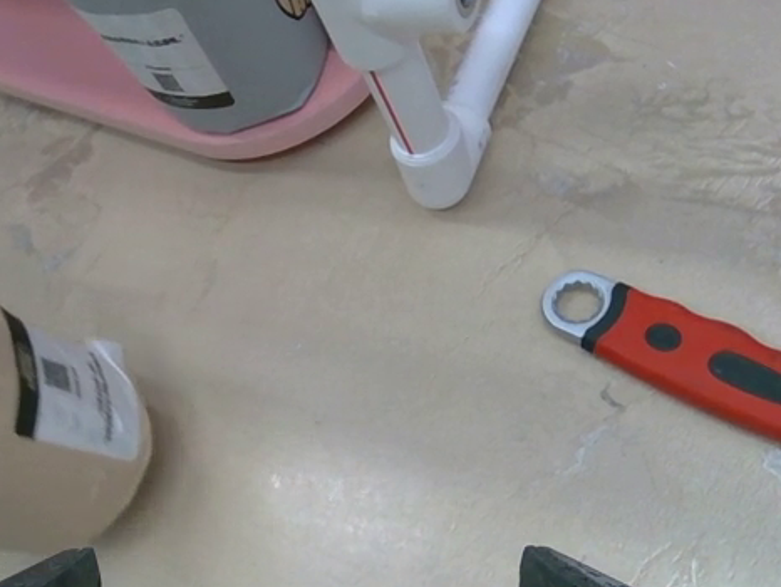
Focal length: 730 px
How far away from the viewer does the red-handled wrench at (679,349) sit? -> 11.7 inches.
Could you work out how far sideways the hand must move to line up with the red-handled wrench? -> Right 6.1 inches.
